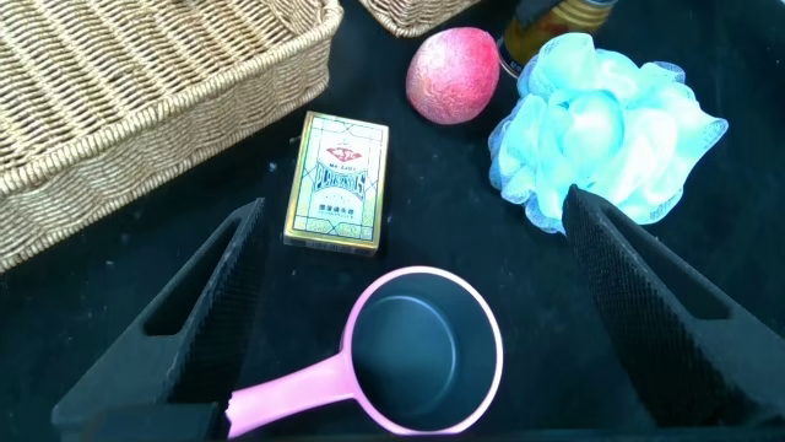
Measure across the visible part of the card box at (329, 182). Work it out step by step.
Real span ~ 6.0 cm
Edge pixels: (294, 176), (383, 191)
Span in pixels = sqrt((383 - 294)**2 + (191 - 176)**2) = 90 px
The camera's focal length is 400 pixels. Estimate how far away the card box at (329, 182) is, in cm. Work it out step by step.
Depth = focal length * real span / span in pixels = 400 * 6.0 / 90 = 26.7 cm
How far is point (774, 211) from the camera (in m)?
0.379
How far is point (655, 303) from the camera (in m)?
0.081
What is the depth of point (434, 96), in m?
0.291
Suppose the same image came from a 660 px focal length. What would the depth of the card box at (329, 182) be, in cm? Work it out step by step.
Depth = focal length * real span / span in pixels = 660 * 6.0 / 90 = 44.0 cm
